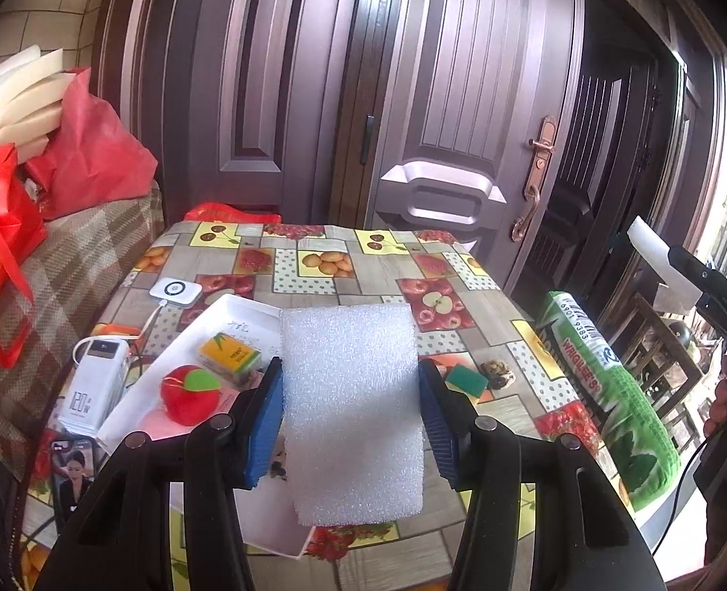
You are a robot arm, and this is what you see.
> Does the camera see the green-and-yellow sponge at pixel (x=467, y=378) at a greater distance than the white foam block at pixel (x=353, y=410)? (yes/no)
yes
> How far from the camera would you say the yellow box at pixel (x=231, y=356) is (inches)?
Looks like 14.2 in.
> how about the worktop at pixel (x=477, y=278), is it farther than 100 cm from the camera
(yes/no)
no
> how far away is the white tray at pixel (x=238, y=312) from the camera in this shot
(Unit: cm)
The camera is 45.3 cm from the white tray at pixel (x=238, y=312).
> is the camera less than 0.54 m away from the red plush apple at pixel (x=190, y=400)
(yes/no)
yes
